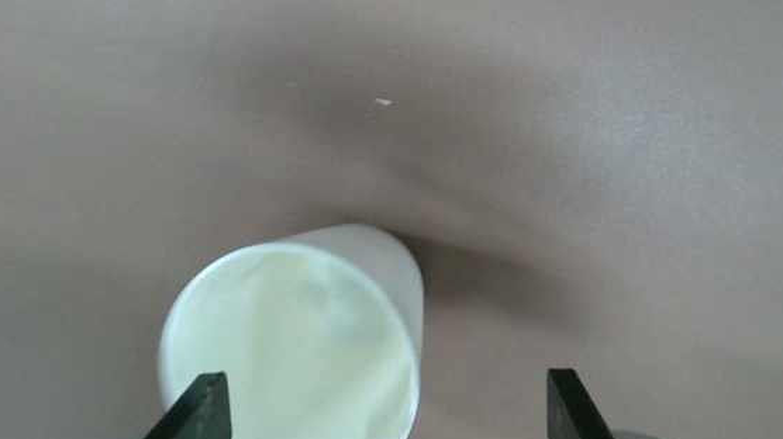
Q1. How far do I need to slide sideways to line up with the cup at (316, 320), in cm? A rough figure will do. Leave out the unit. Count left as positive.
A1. 3

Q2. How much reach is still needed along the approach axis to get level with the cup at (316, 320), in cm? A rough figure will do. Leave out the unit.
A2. 7

